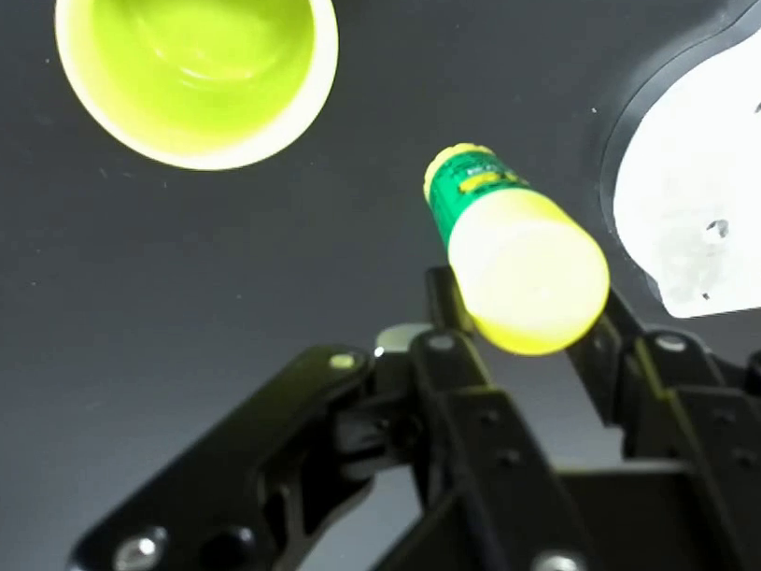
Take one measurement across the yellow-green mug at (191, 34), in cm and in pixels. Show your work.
True size ≈ 8.6 cm
Opposite edges: (56, 34), (336, 34)
Size in the image = 336 − 56 = 280 px
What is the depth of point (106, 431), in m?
0.413
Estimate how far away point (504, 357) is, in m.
0.440
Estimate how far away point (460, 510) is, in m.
0.086
